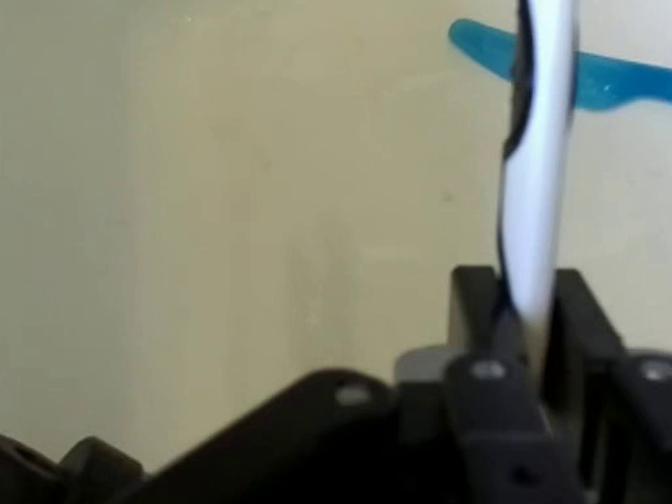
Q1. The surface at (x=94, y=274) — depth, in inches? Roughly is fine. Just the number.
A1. 14

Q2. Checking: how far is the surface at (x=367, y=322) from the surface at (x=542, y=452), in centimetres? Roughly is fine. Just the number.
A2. 27

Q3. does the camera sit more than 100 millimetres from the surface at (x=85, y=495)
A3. Yes

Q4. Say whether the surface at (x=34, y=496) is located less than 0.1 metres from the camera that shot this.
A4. No

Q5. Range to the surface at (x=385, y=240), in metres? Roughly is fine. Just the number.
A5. 0.38

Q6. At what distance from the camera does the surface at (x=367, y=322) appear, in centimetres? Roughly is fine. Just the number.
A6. 37

